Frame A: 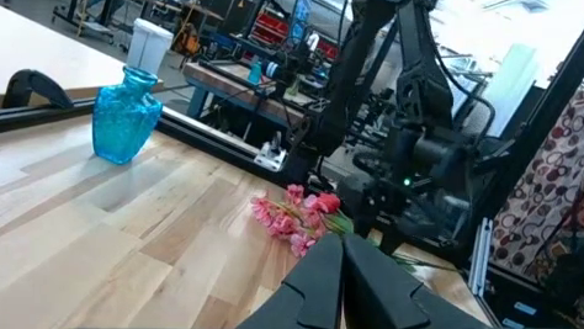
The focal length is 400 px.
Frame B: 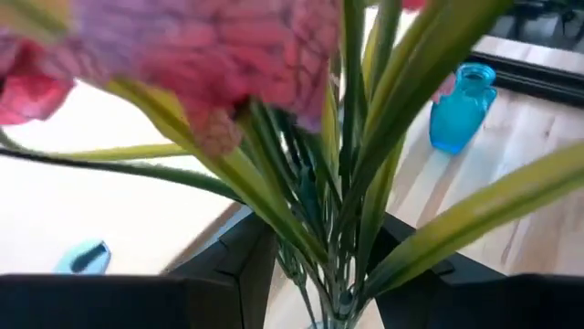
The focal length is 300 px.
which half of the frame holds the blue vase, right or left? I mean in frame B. right
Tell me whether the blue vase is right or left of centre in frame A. left
